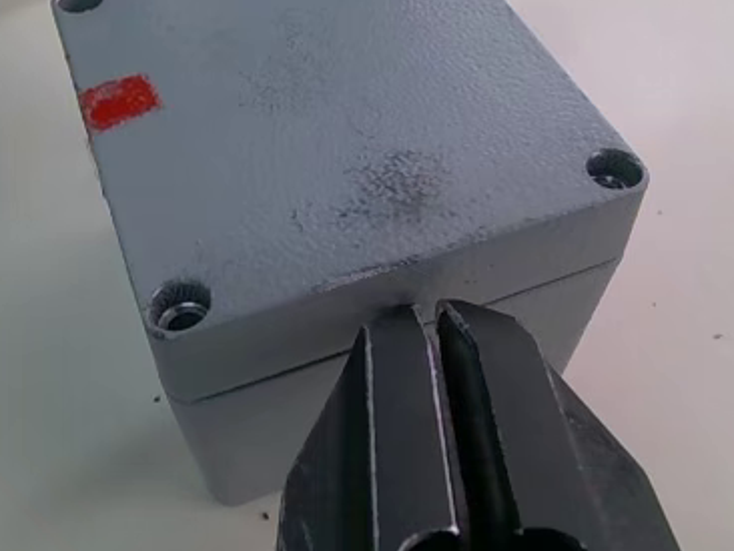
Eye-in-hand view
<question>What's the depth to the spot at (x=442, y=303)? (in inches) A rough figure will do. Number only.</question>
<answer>4</answer>
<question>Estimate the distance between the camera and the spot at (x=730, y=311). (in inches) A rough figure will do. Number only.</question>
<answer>6</answer>
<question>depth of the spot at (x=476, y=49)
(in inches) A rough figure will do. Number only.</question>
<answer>5</answer>
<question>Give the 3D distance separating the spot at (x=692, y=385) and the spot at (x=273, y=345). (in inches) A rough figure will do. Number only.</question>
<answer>4</answer>
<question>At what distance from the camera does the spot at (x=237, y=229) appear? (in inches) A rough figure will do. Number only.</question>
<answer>4</answer>
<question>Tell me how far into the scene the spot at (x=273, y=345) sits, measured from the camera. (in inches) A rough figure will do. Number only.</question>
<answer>4</answer>
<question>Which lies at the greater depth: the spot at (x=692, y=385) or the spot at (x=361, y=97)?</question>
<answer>spot at (x=692, y=385)</answer>
